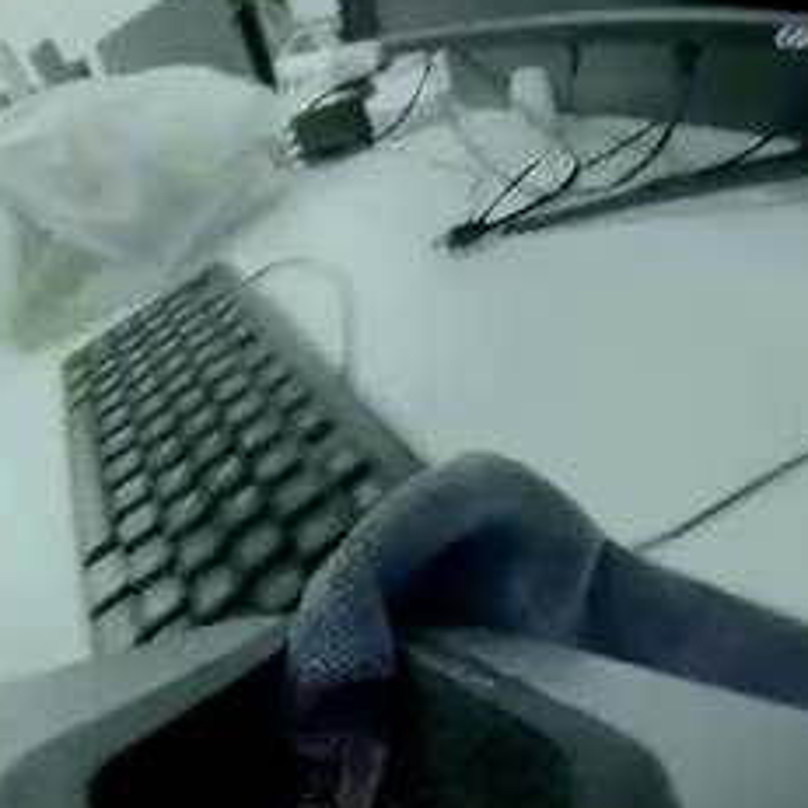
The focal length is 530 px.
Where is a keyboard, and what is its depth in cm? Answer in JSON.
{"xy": [225, 456], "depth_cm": 21.1}
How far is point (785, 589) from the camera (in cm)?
12.7
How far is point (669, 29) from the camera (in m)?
0.22
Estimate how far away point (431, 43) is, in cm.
34.5
